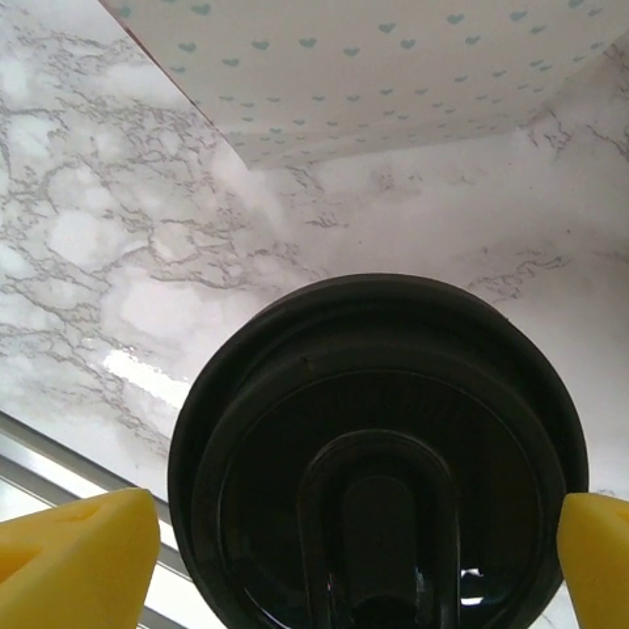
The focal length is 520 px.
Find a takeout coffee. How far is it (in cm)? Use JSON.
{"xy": [376, 393], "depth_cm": 9.3}
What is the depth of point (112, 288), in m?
0.217
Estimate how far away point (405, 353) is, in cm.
9.1
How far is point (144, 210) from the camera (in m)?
0.214
